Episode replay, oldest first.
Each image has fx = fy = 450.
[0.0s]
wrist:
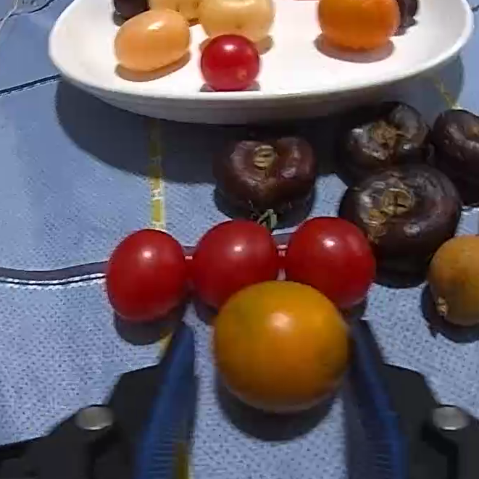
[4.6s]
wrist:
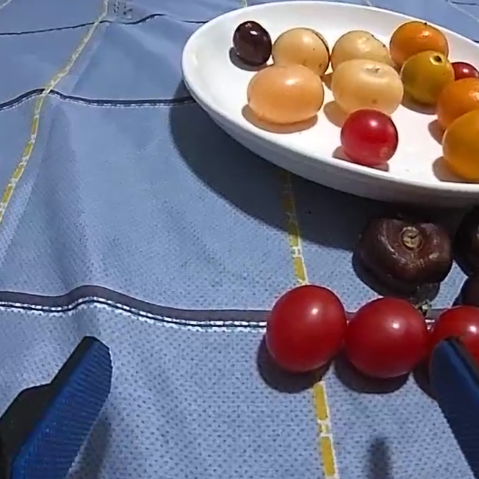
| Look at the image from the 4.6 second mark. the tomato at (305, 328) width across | 3.0 cm |
